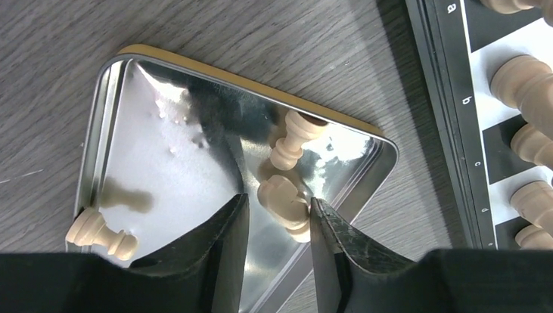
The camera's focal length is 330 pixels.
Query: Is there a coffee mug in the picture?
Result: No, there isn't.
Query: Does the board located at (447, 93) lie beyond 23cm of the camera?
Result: nope
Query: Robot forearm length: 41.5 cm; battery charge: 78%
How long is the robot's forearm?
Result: 41.5 cm
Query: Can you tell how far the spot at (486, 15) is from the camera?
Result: From the look of it, the spot at (486, 15) is 9.5cm from the camera.
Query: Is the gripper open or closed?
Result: The gripper is partly open, with a gap between its two black fingers.
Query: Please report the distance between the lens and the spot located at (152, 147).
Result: The depth at the spot located at (152, 147) is 13.5cm.
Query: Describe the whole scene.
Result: A shiny metal tray holding a few light wooden chess pieces sits on a grey wood-grain surface. Two black gripper fingers reach in from the bottom edge, next to one of the pieces. At the right is part of a black-and-white chessboard with more wooden pieces standing on it.
